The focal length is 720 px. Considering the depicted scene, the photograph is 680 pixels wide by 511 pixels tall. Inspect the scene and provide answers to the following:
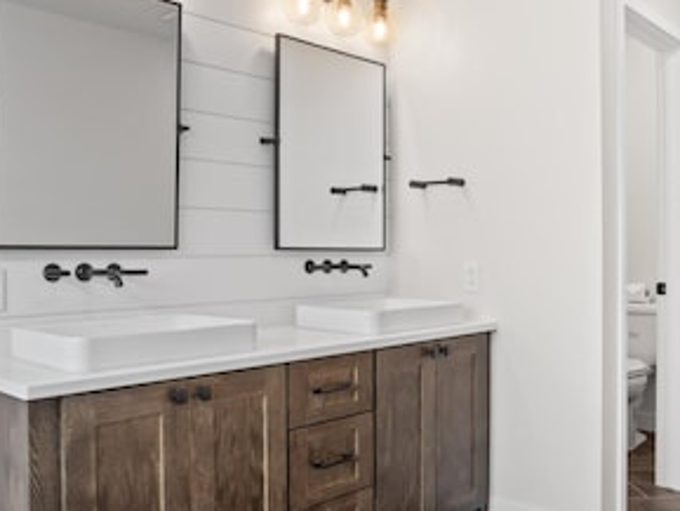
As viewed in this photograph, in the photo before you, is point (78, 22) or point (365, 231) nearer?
point (78, 22)

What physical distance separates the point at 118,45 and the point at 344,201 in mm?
1186

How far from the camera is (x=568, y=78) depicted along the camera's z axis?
2.87 m

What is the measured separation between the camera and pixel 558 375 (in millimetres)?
2906

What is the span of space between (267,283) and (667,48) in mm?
2283

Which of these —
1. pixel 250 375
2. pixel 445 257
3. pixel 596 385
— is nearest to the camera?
pixel 250 375

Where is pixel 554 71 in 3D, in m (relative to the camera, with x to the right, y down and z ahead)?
(0.87, -0.74, 2.91)

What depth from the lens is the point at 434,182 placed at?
3270mm

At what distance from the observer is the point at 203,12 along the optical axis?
269 centimetres

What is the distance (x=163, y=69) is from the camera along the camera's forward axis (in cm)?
252

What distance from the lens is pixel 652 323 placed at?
4.35 m

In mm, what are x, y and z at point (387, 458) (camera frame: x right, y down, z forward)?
(174, 742, 2612)

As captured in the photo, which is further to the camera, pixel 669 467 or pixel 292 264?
pixel 669 467

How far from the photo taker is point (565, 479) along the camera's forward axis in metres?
2.88

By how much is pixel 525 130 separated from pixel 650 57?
248 centimetres

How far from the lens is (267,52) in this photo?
9.57 feet

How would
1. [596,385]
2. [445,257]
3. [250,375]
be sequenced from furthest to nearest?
[445,257], [596,385], [250,375]

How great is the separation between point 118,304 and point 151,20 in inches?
38.6

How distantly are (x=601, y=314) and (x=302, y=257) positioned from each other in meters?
1.22

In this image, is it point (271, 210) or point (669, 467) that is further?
point (669, 467)

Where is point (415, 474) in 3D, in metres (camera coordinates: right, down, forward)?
(0.29, 0.84, 2.73)

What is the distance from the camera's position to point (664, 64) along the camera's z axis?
11.8ft

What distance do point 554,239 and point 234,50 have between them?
1.47 m
